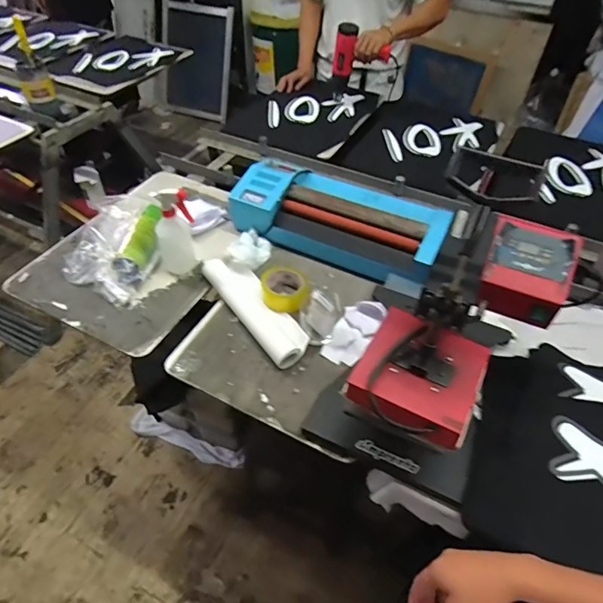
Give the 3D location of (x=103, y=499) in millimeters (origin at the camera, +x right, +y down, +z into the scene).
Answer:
(-641, 641, 1403)

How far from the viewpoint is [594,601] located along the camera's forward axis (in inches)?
16.54

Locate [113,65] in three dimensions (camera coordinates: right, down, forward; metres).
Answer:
(-0.776, -0.975, 1.786)

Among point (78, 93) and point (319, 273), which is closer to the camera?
point (319, 273)

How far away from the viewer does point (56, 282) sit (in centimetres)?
96.2

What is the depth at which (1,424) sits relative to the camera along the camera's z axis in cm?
155.1

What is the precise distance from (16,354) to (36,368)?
11.6 centimetres

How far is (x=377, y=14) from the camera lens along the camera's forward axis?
5.087 ft

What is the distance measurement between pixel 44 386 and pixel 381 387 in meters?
1.551

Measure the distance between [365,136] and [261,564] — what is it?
141.1 cm

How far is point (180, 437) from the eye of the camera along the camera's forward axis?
1.526m

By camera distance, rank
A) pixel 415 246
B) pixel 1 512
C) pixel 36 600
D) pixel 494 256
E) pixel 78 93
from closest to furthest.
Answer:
pixel 494 256, pixel 415 246, pixel 36 600, pixel 1 512, pixel 78 93

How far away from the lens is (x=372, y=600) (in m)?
1.195

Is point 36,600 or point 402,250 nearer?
point 402,250

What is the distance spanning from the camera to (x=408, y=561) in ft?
3.839

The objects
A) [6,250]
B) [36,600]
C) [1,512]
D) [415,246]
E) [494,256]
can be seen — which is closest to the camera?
[494,256]

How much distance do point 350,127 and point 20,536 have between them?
66.19 inches

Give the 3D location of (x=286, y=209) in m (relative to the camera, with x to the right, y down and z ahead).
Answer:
(-0.035, -0.219, 1.034)

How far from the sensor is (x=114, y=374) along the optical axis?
5.539 ft

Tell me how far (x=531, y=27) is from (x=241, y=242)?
1.992 meters

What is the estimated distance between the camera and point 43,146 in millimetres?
1450

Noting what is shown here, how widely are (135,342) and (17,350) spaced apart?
1.205m

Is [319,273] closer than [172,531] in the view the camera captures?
Yes
